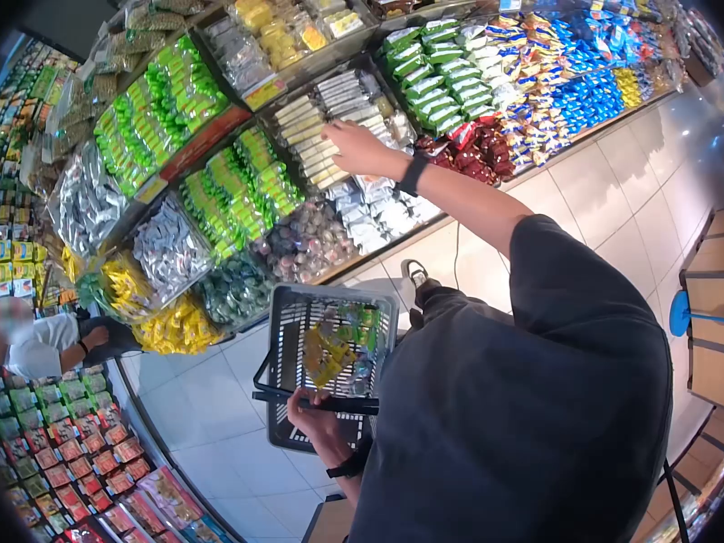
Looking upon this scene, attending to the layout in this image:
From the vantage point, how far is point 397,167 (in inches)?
15.80

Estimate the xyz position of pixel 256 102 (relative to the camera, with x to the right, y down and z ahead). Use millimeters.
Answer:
(-195, -312, 420)

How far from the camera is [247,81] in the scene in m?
0.38

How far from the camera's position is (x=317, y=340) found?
35.11 inches

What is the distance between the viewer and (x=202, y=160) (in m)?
0.58

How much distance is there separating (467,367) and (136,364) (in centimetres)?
250.6

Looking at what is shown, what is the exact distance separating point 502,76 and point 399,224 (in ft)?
1.75

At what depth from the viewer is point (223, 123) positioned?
1.696ft

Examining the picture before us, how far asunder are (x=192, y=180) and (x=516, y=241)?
2.421 ft

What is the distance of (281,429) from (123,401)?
7.027 feet

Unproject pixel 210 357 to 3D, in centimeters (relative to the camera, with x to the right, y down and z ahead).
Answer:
(-104.4, 59.1, 165.6)

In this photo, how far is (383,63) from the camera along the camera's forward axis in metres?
0.52

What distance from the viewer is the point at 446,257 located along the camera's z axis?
1525 mm

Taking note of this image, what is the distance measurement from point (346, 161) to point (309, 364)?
2.269 feet

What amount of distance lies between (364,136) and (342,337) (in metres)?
0.64

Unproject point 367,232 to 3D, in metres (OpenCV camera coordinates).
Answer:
(0.018, -0.118, 0.842)

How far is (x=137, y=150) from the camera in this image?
377 millimetres

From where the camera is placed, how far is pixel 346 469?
42.7 centimetres
